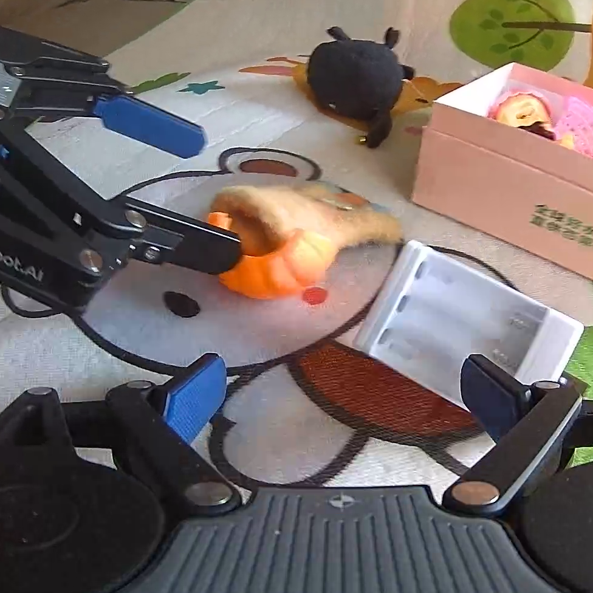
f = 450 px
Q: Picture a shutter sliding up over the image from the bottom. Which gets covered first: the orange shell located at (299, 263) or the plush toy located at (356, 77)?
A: The orange shell.
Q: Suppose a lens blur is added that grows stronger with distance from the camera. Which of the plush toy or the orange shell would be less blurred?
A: The orange shell.
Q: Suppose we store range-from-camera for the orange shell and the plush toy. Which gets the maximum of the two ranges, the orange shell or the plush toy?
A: The plush toy.
